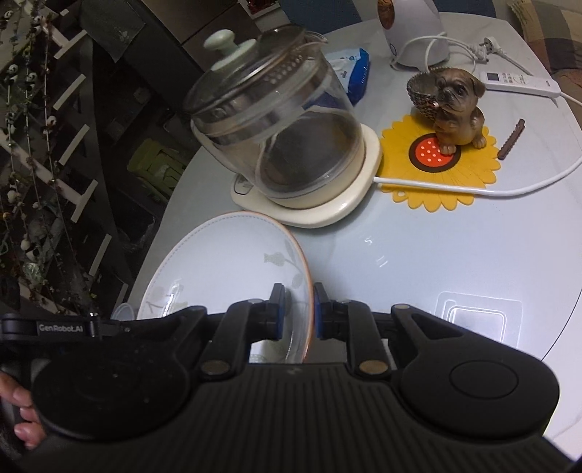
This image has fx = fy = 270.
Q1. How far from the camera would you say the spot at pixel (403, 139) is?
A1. 350 mm.

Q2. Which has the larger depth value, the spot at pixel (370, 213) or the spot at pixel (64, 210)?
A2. The spot at pixel (64, 210).

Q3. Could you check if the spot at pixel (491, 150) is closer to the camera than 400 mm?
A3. Yes.

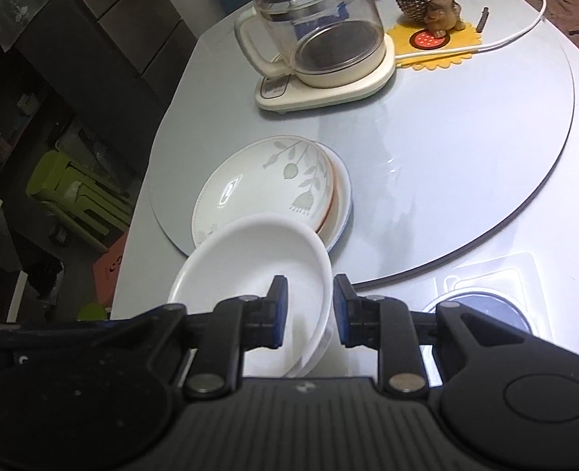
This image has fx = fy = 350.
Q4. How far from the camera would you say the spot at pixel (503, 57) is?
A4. 405 mm.

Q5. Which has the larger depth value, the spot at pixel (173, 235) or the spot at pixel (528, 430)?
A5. The spot at pixel (173, 235).

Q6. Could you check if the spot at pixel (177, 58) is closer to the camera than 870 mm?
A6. No.

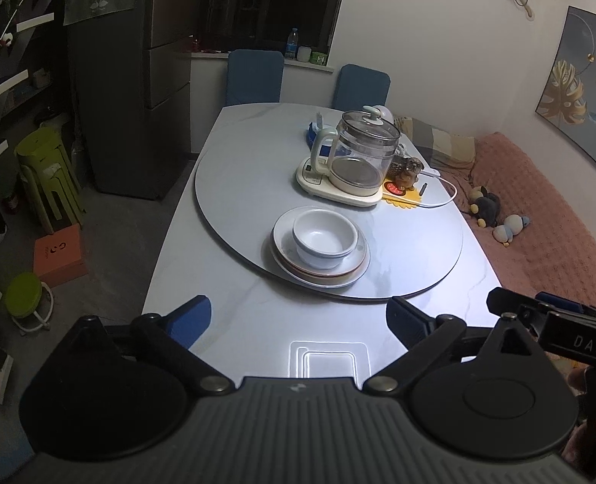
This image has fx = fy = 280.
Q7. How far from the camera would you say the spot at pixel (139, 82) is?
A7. 1168 mm.

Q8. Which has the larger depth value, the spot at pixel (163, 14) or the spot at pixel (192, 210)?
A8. The spot at pixel (163, 14).

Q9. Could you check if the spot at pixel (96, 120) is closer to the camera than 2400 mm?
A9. Yes.

